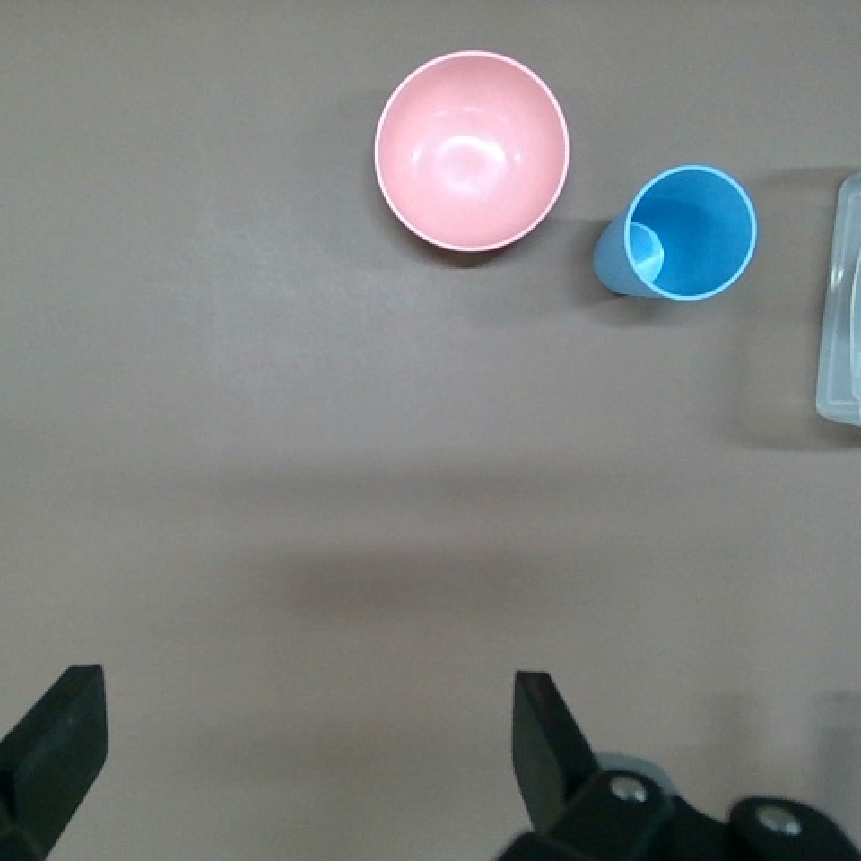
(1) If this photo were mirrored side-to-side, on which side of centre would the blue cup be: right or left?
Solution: left
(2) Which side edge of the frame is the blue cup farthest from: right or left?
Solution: left
